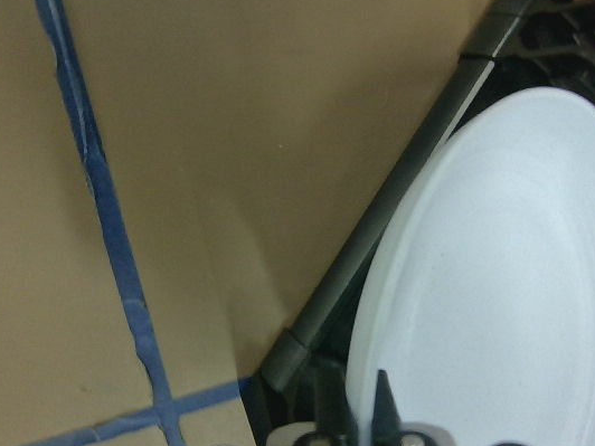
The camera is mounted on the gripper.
Input: Is the point at 529,382 less than 40 centimeters out from the lens?
Output: yes
Input: Is the point at 29,385 less than 30 centimeters out from the lens?
Output: yes
Input: Is the point at 150,51 less than 16 centimeters out from the lens?
Output: no
